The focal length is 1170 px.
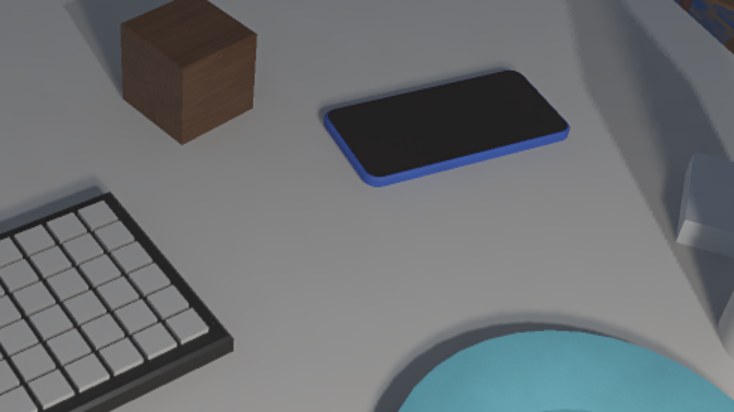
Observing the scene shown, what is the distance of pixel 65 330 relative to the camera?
0.58 m

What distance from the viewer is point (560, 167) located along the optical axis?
2.453 ft

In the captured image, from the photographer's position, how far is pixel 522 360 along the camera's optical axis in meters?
0.61

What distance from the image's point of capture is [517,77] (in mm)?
800

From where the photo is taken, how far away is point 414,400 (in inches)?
22.81

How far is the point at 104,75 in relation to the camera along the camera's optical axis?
76.4 cm

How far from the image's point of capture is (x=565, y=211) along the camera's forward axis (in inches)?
28.22

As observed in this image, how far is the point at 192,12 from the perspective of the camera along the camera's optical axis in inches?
28.50

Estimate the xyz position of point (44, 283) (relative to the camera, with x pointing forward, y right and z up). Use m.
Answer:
(0.607, -0.169, -0.041)

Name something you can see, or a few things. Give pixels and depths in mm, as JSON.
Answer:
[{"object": "block", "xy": [713, 204], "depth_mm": 709}, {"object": "phone", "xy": [444, 128], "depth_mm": 750}]

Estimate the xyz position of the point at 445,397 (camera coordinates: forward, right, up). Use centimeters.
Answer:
(58.6, 3.9, -9.5)
